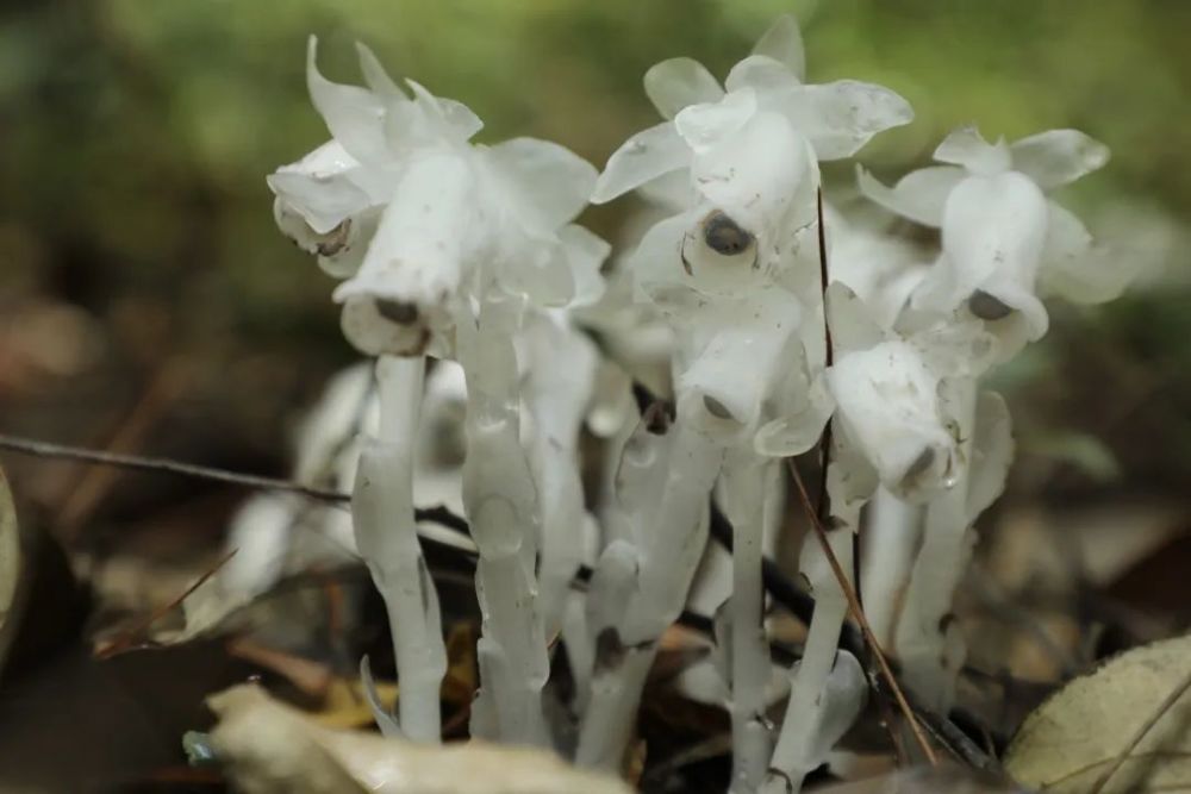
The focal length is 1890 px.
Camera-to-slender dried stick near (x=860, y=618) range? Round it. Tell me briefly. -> Depth: 28 centimeters.
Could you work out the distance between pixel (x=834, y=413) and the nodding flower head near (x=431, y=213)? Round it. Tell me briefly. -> Roughly 6 centimeters.
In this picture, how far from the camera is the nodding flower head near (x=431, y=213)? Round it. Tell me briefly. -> Looks like 26 centimeters.
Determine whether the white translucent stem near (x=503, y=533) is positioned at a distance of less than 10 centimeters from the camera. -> No.
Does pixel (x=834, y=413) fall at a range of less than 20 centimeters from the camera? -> No.
